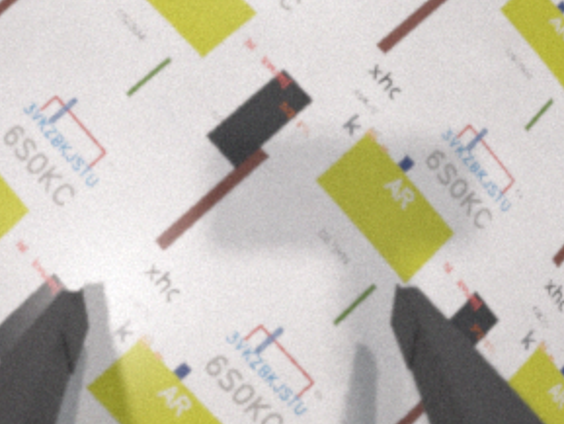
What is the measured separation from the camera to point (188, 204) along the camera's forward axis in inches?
5.57

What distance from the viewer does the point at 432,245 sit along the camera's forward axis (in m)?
0.150

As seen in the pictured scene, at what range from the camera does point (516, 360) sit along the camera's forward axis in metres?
0.151

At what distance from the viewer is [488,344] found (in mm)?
150

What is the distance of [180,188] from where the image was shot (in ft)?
0.464

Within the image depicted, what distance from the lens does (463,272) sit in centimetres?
15.1

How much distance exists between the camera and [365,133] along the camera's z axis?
0.149m
